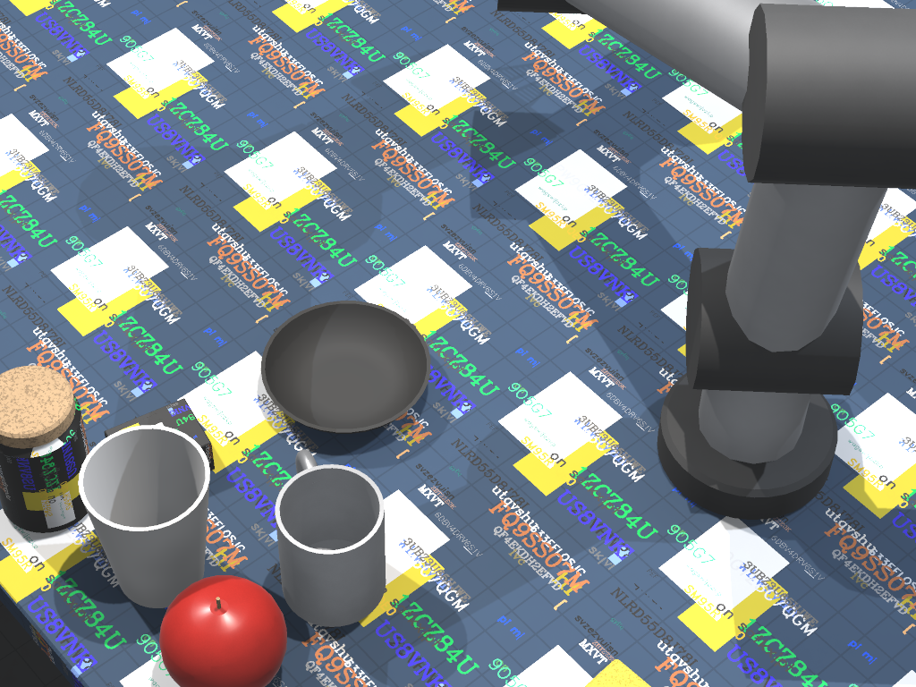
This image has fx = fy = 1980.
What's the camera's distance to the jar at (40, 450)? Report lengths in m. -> around 1.31 metres
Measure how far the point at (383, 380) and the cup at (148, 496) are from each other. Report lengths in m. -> around 0.21 metres
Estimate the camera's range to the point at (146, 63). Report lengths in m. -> around 1.69 metres
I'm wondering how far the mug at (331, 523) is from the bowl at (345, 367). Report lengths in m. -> around 0.16 metres
